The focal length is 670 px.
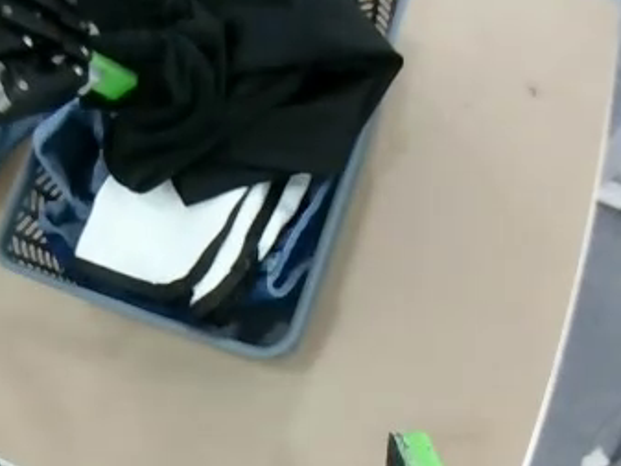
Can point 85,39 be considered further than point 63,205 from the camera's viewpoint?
No

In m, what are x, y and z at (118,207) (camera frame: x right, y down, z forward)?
(-0.122, -0.018, 0.419)

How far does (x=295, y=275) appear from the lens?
42.4 centimetres

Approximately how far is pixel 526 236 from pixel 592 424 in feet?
3.234

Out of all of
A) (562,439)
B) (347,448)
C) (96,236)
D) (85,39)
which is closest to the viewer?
(85,39)

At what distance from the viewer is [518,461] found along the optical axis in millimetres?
488

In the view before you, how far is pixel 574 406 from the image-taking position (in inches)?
52.74

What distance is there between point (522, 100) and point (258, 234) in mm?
294

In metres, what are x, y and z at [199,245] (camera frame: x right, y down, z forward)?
(-0.068, 0.008, 0.410)

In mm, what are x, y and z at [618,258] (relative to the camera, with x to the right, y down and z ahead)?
(703, 47, 1423)

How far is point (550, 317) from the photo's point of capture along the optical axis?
517mm

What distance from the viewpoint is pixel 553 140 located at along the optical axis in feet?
1.832

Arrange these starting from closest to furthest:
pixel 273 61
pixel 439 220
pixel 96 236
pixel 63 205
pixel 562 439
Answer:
1. pixel 273 61
2. pixel 96 236
3. pixel 63 205
4. pixel 439 220
5. pixel 562 439

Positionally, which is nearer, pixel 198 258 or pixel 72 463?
pixel 198 258

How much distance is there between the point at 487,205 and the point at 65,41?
36.0cm

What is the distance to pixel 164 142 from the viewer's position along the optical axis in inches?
15.13

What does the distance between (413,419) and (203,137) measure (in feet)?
0.885

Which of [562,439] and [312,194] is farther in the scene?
[562,439]

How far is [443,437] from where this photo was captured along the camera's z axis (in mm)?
496

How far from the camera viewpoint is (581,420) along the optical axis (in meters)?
1.330

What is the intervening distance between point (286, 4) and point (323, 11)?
2.3 centimetres

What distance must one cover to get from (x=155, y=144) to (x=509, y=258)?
301mm

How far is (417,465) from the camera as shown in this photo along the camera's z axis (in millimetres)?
119
